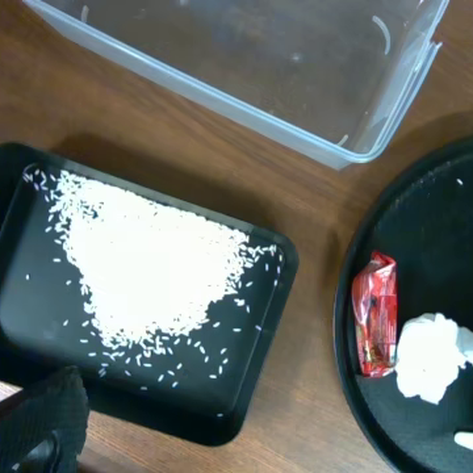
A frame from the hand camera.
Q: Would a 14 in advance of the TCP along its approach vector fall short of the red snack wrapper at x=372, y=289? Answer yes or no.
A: No
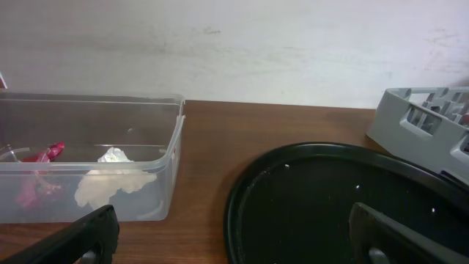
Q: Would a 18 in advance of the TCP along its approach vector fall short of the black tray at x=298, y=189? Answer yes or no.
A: No
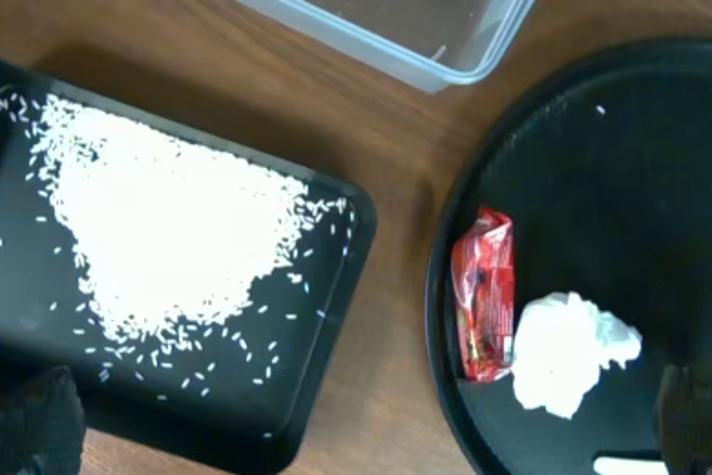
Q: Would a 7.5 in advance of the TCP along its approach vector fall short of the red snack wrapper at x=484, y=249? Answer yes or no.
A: Yes
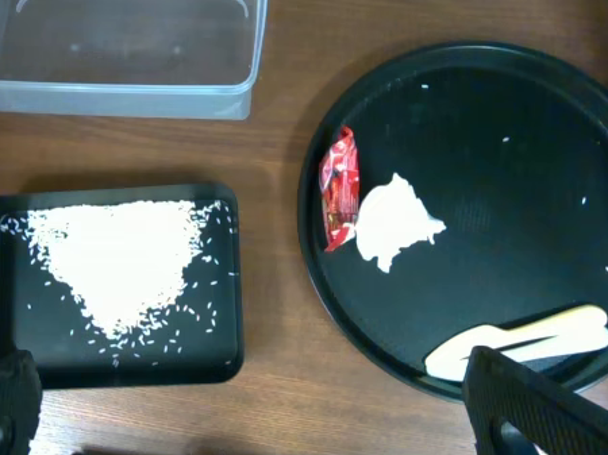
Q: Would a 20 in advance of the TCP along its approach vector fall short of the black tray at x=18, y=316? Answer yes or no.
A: No
